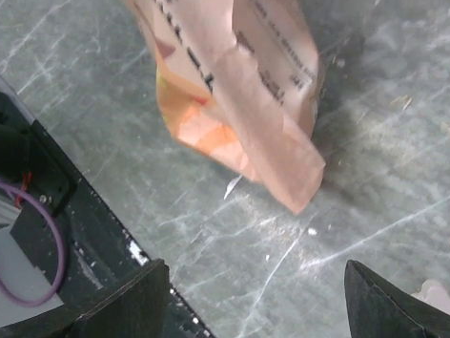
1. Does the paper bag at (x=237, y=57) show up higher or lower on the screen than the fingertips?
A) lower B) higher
B
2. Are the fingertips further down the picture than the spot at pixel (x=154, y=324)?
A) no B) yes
A
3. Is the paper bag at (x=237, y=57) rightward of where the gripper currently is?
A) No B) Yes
A
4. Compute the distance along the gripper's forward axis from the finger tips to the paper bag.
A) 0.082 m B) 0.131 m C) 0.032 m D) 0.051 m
B
